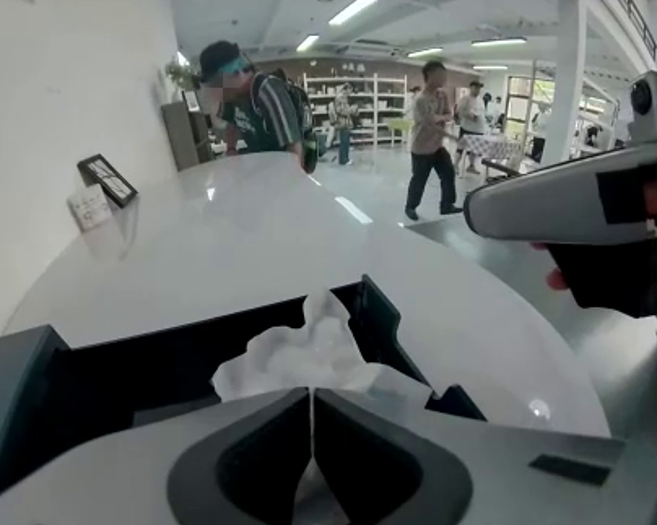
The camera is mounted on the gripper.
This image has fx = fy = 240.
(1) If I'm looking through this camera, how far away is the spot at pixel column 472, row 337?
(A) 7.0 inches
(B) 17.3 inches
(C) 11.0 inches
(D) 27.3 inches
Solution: (A) 7.0 inches
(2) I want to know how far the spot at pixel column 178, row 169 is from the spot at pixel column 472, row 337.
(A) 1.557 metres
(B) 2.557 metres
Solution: (A) 1.557 metres
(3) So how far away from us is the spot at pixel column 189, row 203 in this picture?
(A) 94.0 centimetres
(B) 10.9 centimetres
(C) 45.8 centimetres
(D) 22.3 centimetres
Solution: (C) 45.8 centimetres
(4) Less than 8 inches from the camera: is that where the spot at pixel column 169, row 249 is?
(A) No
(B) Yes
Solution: (A) No
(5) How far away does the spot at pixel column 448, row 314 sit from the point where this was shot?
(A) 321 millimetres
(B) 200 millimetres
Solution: (B) 200 millimetres
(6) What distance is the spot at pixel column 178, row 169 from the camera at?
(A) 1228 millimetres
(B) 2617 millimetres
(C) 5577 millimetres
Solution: (A) 1228 millimetres
